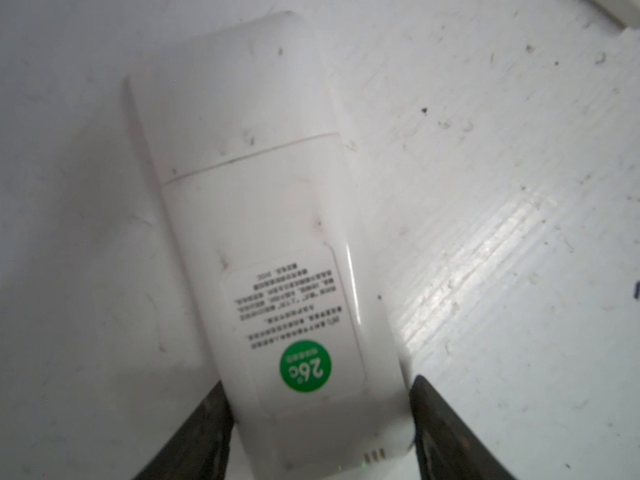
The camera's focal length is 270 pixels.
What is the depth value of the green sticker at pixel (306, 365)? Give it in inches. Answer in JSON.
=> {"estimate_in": 3}
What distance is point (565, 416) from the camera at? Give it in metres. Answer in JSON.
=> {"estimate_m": 0.10}
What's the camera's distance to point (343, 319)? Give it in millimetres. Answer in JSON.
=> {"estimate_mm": 79}
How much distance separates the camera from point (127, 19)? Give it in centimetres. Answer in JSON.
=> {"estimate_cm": 8}
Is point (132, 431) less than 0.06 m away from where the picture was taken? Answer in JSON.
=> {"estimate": false}
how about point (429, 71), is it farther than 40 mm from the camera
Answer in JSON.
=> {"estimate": true}
